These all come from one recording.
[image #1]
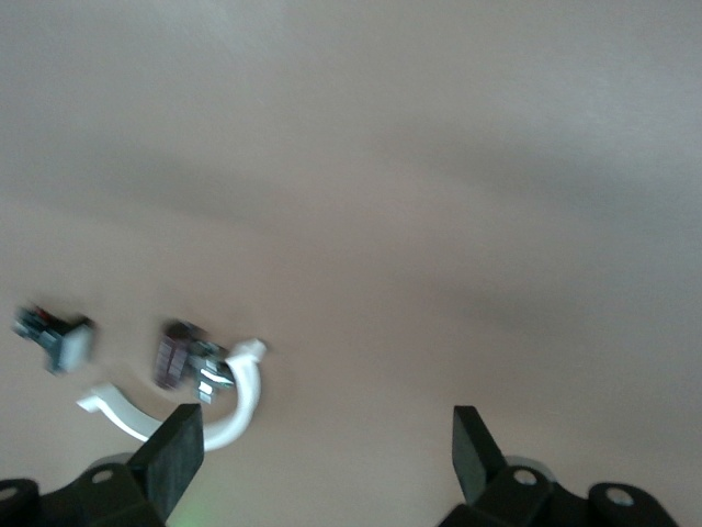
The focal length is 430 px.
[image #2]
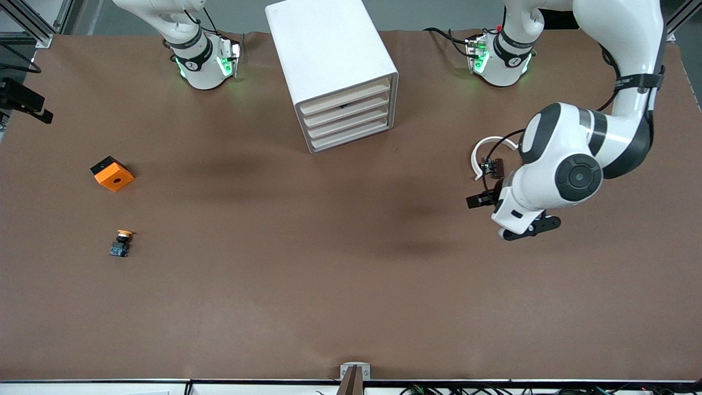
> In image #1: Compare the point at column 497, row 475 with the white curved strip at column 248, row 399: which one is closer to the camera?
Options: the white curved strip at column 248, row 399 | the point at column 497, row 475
the point at column 497, row 475
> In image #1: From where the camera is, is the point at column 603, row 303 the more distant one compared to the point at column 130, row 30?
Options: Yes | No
Yes
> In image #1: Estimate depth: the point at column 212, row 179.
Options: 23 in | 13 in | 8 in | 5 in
13 in
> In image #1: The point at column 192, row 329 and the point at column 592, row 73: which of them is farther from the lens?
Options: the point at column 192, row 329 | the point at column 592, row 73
the point at column 192, row 329
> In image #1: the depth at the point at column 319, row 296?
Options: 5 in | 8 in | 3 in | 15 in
15 in
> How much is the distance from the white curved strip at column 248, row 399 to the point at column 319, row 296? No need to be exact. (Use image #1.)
5 in.
